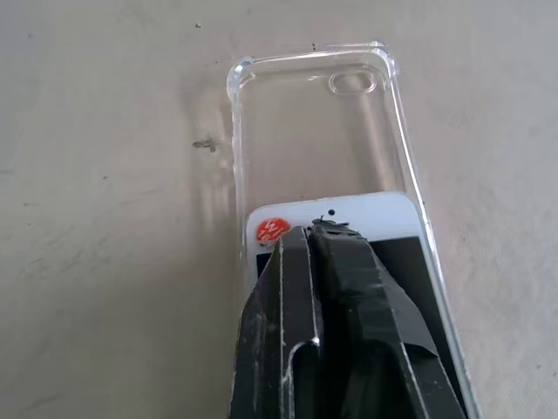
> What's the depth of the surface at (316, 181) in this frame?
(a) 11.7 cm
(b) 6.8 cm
a
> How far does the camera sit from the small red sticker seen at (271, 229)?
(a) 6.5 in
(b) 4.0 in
b
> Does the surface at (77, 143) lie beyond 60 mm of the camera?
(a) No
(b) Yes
b
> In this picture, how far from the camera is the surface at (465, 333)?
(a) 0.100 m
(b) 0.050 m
a
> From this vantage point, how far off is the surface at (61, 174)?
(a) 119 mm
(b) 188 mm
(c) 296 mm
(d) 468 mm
a
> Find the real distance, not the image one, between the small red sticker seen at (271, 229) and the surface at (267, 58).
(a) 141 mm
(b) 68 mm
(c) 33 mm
b
